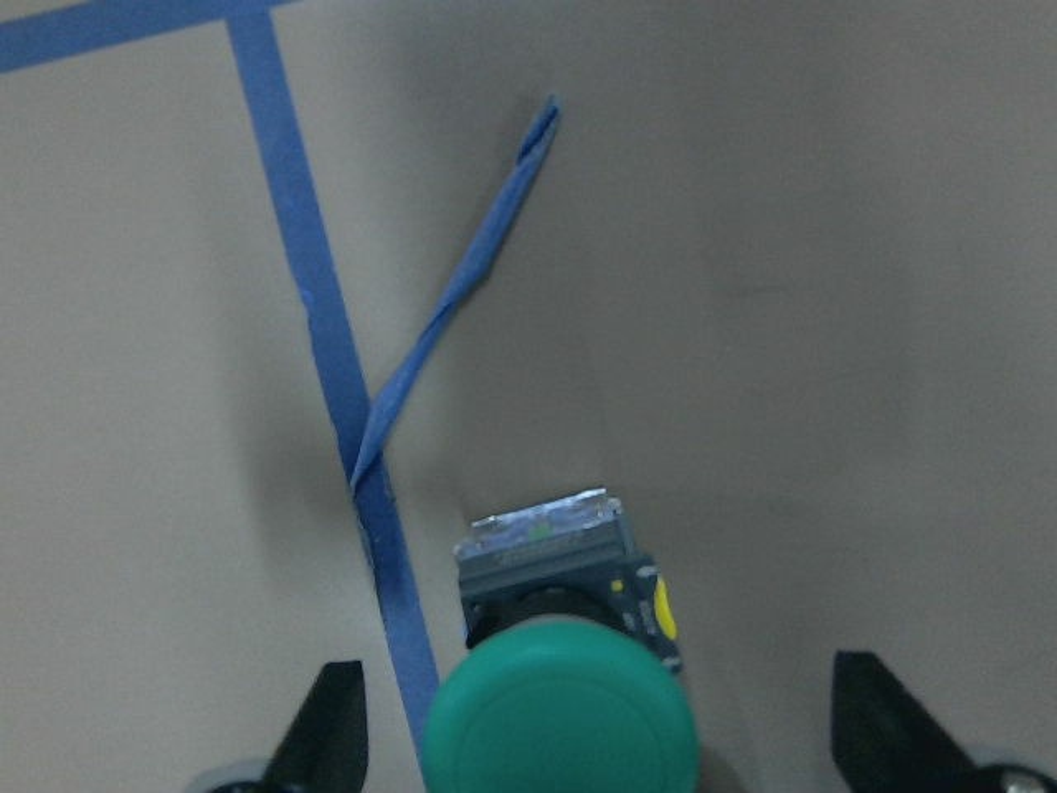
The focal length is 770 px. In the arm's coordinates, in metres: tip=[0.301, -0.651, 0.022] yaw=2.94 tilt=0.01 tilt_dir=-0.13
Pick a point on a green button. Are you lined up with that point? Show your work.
Green button: at (555, 706)
Spot straight below the gripper: (587, 629)
Offset right in the image ≈ -0.008 m
Offset up in the image ≈ 0.023 m, ignoring height (the point only appears below the landing spot because of the viewpoint)
Image right, in the arm's axes = (cos(yaw), sin(yaw)) = (cos(2.94), sin(2.94)) = (-0.980, 0.200)
Image up, in the arm's axes = (-sin(yaw), cos(yaw)) = (-0.200, -0.980)
Move = offset right × image right + offset up × image up = -0.008 × (-0.980, 0.200) + 0.023 × (-0.200, -0.980) = (0.003, -0.024) m
Target = tip + move = (0.301, -0.651) + (0.003, -0.024) = (0.304, -0.675) m
Length of the move = √(0.003² + (-0.024)²) = 0.024 m
Lined up (within 0.02 m)? 0.024 ≥ 0.02, so no
